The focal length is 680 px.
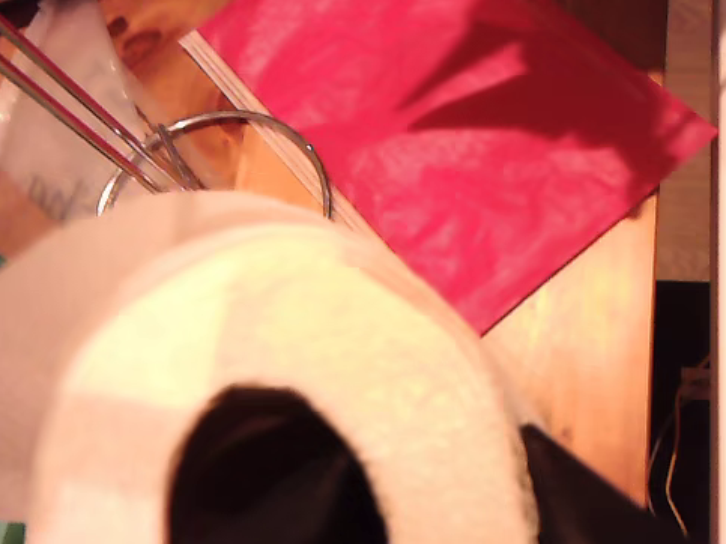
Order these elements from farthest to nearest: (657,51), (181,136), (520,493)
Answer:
1. (181,136)
2. (657,51)
3. (520,493)

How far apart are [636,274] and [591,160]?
64 mm

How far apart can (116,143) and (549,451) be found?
14.29 inches

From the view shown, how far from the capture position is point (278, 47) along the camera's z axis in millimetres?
409

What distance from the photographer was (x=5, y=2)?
451 millimetres

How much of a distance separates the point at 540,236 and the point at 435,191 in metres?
0.060

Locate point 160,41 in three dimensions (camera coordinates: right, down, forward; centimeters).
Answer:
(-12.2, -14.0, 43.3)

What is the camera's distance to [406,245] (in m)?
0.348

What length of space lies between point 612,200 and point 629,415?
10.5 cm

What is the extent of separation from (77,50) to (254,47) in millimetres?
117

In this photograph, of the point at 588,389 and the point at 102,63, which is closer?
the point at 588,389

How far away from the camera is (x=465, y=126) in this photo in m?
0.362

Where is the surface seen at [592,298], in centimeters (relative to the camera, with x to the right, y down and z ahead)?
(11.0, 1.2, 31.7)

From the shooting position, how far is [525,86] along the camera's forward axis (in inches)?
14.20

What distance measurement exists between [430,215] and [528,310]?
0.233ft

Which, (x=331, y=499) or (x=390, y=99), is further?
(x=390, y=99)

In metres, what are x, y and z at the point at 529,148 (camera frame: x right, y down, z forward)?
(0.086, -0.064, 0.348)

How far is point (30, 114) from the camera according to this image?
433 millimetres

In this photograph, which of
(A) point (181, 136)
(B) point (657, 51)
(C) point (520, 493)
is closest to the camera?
(C) point (520, 493)

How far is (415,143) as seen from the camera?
14.42 inches

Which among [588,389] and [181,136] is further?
[181,136]

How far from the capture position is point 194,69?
0.419 m

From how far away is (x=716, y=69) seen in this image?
339 mm
